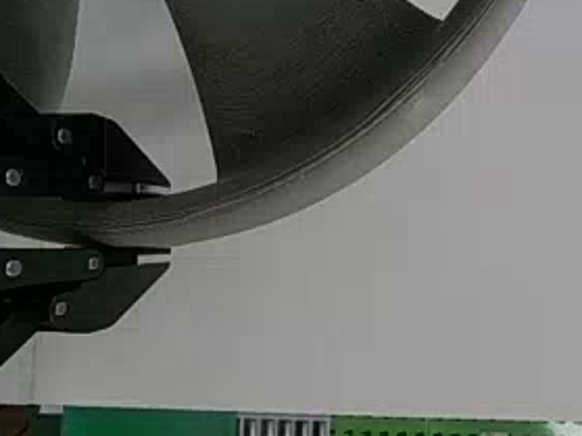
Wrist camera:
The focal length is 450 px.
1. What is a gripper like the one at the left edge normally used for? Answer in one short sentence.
It is used for grasping and holding objects.
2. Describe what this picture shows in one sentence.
A black gripper is at the rim of a large grey, wheel-like object over a pale surface, with green items and a grey slotted item along the bottom edge.
3. Depth reading at the surface at column 249, row 376, in millimeters?
Its depth is about 393 millimetres.
4. Checking: how far is the surface at column 384, row 401 from my camera right now, in millimeters?
379 millimetres or so.
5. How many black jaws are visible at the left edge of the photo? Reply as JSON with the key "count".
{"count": 2}
6. The surface at column 495, row 409: how much farther than the wheel seen at column 324, row 182, in millimeters?
246 millimetres, approximately.
